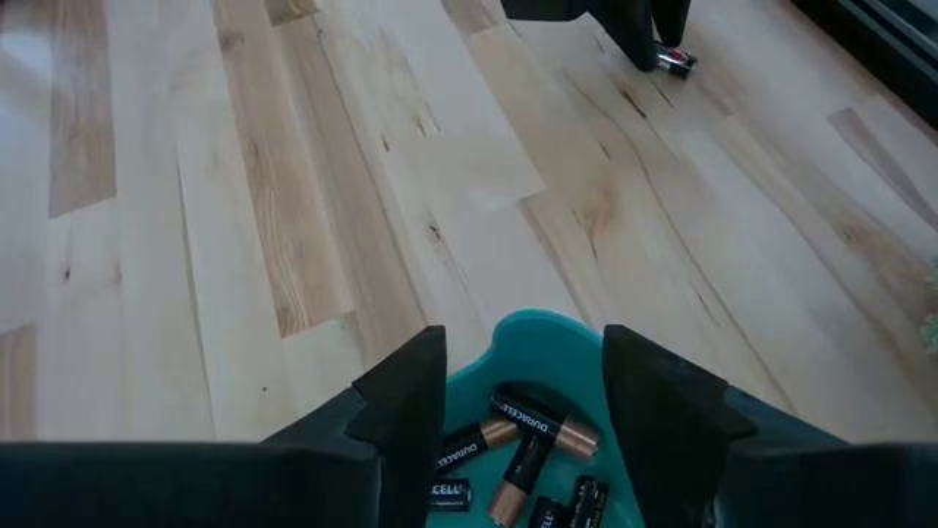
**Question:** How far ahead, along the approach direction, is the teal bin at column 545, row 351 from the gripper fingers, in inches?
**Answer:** About 2.8 in.

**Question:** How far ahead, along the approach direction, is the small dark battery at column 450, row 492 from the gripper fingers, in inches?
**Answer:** About 2.6 in.

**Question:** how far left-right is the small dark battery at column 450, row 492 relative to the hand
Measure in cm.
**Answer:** 2.2 cm to the left.

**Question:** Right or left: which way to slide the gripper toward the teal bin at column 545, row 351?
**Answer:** Right.

